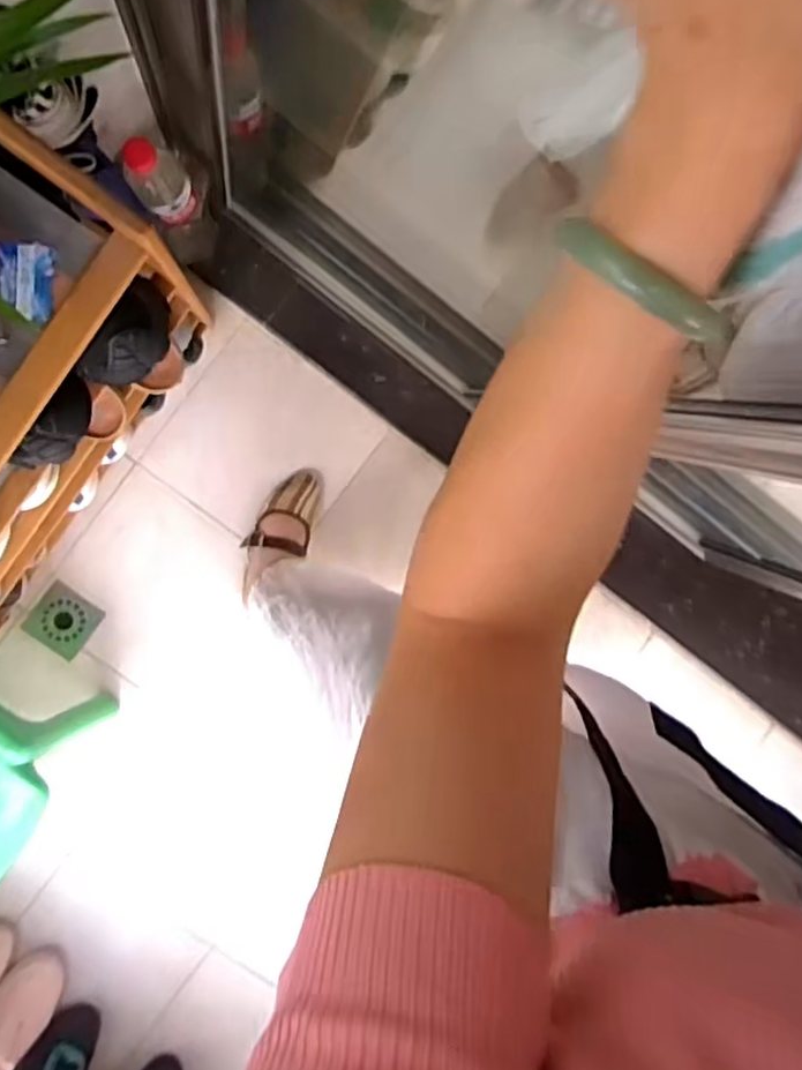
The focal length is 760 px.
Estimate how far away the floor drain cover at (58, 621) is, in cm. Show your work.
Endpoints: (35, 603), (90, 640)
True size ≈ 10.8 cm
Size in the image = √((90 − 35)² + (640 − 603)²) = 66 px
Distance from the camera = focal length × true size / size in the image = 760 × 10.8 / 66 = 124.4 cm
